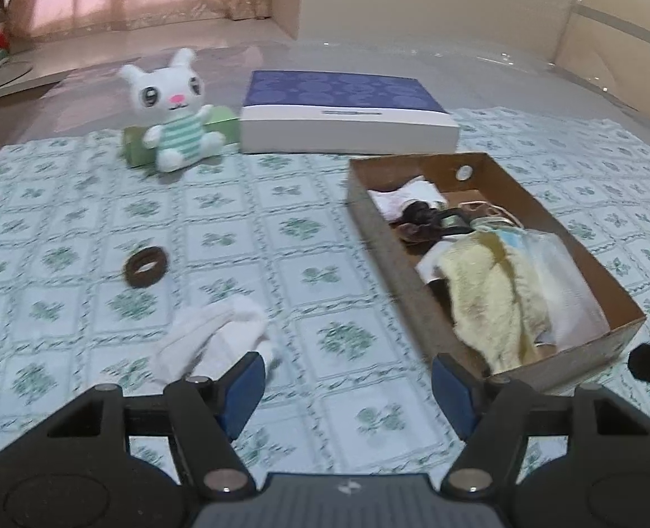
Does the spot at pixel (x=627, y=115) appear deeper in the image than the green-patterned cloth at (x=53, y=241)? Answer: yes
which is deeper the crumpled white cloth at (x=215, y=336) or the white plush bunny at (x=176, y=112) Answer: the white plush bunny
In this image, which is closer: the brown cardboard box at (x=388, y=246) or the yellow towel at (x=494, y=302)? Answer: the yellow towel
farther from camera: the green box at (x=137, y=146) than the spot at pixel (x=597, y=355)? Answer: yes
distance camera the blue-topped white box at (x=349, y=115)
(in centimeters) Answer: 63.6 cm
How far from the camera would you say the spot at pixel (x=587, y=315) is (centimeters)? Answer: 35.5 cm
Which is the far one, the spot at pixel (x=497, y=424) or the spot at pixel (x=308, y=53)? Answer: the spot at pixel (x=308, y=53)
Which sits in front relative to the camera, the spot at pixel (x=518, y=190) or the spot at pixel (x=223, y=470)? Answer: the spot at pixel (x=223, y=470)
